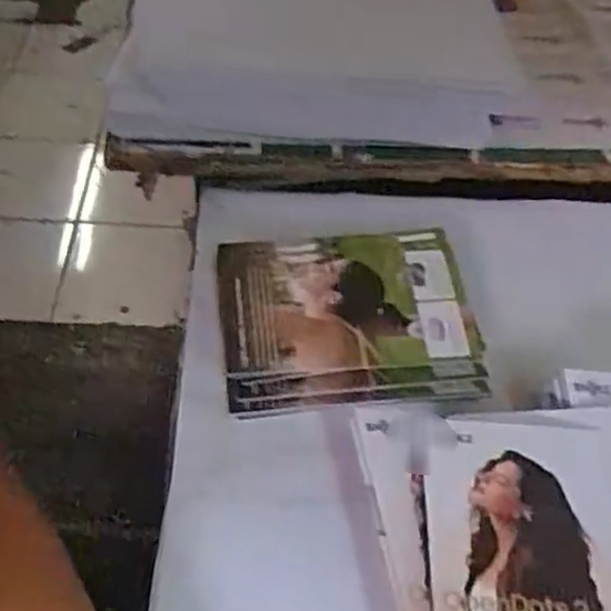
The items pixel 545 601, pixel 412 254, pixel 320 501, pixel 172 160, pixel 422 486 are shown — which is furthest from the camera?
pixel 172 160

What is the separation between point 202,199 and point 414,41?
700mm

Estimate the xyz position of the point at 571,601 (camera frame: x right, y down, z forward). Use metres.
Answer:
(0.128, 0.142, 0.381)

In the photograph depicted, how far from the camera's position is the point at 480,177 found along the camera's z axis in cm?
68.2

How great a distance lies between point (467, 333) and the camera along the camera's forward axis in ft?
1.76

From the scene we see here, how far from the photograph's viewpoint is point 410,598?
0.38 meters

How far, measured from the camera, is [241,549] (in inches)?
17.94

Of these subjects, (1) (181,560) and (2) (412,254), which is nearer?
(1) (181,560)

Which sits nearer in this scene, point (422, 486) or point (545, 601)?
point (545, 601)

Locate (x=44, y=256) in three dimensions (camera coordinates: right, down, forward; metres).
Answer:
(-0.645, -0.120, 1.857)

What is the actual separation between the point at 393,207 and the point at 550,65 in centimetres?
25.2

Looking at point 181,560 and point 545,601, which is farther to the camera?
point 181,560

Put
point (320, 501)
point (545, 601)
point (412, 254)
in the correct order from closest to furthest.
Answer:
point (545, 601) < point (320, 501) < point (412, 254)

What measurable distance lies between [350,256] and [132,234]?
131.9 cm

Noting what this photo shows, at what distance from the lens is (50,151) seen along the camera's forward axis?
6.476ft

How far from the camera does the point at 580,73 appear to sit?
2.512ft

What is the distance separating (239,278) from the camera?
1.806 feet

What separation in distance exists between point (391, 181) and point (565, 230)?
0.510ft

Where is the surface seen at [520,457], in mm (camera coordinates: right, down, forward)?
(118, 84, 430)

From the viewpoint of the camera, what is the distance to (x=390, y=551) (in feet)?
1.32

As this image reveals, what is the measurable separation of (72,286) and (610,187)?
4.534 ft

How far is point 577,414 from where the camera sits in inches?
17.84

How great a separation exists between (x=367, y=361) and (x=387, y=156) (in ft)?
0.73
